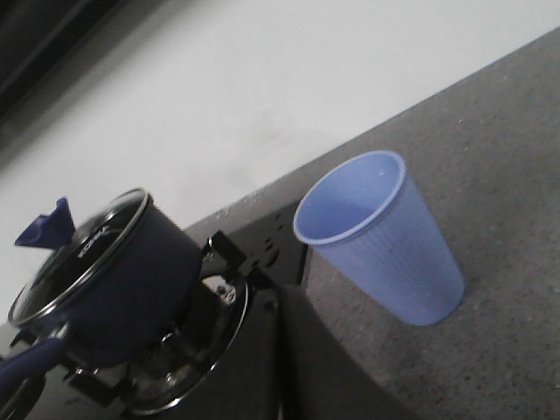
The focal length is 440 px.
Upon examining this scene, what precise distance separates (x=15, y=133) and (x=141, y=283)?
453 millimetres

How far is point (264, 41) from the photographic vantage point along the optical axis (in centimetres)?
52.6

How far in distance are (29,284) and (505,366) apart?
393mm

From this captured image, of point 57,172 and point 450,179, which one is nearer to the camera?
point 450,179

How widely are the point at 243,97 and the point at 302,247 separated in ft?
0.761

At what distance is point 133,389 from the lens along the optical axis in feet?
1.435

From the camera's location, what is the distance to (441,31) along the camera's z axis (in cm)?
49.5

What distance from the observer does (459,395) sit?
25.0cm

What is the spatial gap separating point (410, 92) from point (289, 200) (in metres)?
0.201

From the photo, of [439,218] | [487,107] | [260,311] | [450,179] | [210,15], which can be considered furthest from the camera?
[210,15]

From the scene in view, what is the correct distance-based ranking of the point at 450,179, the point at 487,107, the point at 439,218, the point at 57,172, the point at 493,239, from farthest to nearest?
the point at 57,172, the point at 487,107, the point at 450,179, the point at 439,218, the point at 493,239

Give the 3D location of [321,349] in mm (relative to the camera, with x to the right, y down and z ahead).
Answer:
(8, 26, 82)

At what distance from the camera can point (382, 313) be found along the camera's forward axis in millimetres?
330

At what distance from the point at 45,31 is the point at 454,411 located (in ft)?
1.837

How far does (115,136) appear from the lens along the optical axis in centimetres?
64.5

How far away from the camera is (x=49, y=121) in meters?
0.650

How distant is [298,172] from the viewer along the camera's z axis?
61.3 cm

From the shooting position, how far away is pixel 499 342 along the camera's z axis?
0.257 meters

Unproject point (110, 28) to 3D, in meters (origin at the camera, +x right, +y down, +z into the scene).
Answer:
(-0.212, -0.227, 0.547)

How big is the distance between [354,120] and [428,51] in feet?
0.391

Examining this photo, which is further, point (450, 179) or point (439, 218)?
point (450, 179)

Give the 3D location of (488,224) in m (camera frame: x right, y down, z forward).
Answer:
(0.155, 0.011, 0.327)

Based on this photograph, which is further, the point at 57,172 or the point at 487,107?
the point at 57,172
